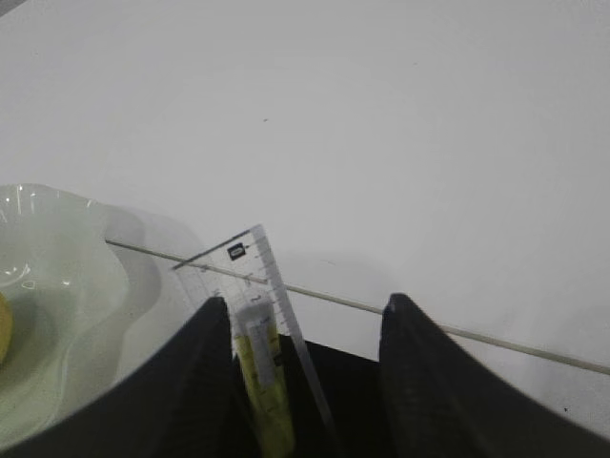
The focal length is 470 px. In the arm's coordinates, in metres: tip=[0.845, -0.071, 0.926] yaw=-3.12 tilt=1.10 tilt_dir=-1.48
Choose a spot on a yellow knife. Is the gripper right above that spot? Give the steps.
Yellow knife: pixel (265, 392)
Spot straight below the gripper: (323, 386)
Offset right in the image: about -0.022 m
Offset up in the image: about 0.000 m
Image right, in the arm's axes = (cos(yaw), sin(yaw)) = (cos(-3.12), sin(-3.12)) = (-1.000, -0.022)
Image up, in the arm's axes = (-sin(yaw), cos(yaw)) = (0.022, -1.000)
Move = offset right * image right + offset up * image up = -0.022 * (-1.000, -0.022) + 0.000 * (0.022, -1.000) = (0.022, 0.000) m
Target = tip + move = (0.845, -0.071) + (0.022, 0.000) = (0.867, -0.071) m
Length of the move = sqrt(0.022^2 + 0.000^2) = 0.022 m
Lined up (within 0.02 m)? 0.022 >= 0.02, so no
